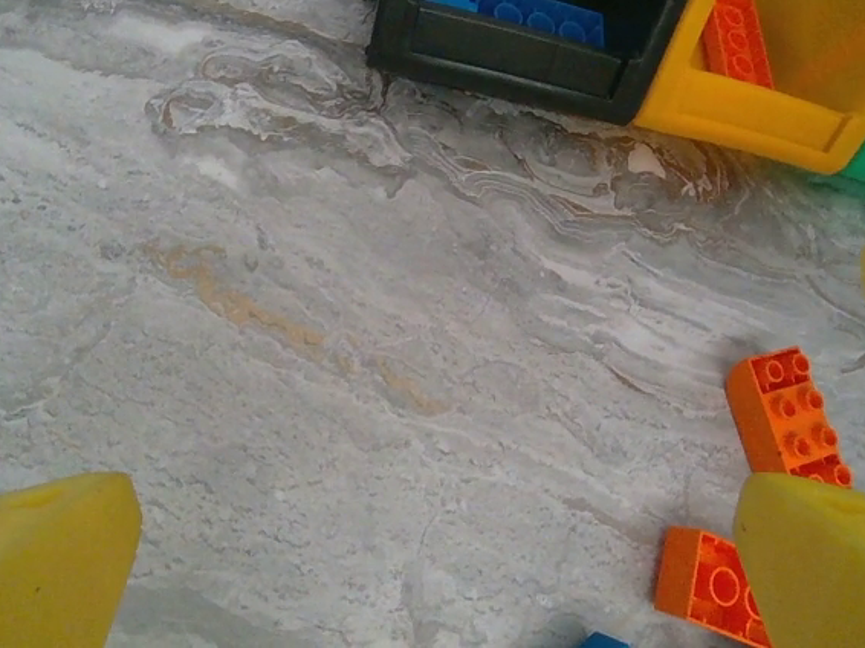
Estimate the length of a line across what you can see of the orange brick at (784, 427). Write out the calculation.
Real span ≈ 3.7 cm
Edges: (743, 442), (825, 413)
Span in pixels = √((825 - 743)² + (442 - 413)²) = 87 px
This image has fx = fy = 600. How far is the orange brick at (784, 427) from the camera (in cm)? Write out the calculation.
Distance = focal length · real span / span in pixels = 600 · 3.7 / 87 = 25.5 cm
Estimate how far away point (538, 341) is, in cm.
25.0
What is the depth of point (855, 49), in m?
0.286
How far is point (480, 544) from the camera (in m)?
0.218
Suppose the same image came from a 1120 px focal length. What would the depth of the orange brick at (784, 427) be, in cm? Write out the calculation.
Distance = focal length · real span / span in pixels = 1120 · 3.7 / 87 = 47.6 cm
